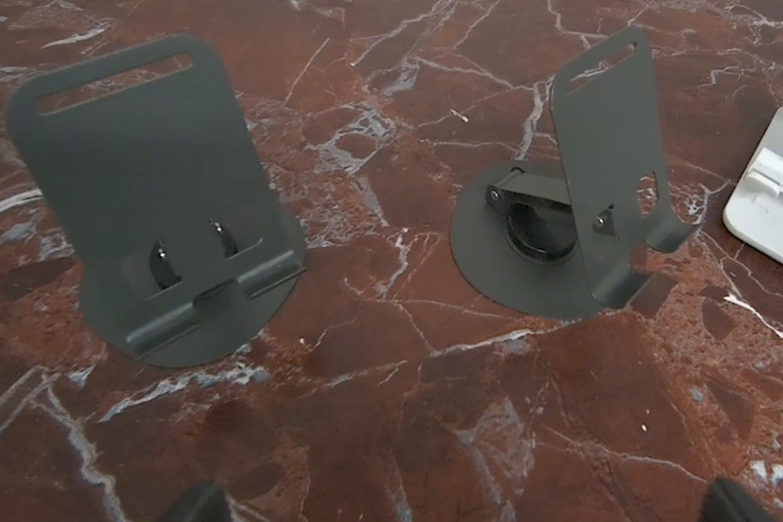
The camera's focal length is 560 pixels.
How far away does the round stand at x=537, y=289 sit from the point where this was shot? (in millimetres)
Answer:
~239 millimetres
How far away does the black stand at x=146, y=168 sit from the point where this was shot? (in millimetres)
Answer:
~171 millimetres
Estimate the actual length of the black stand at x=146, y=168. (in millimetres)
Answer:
~110 millimetres
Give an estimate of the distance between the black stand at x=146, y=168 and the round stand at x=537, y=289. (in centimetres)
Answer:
~15.3 centimetres
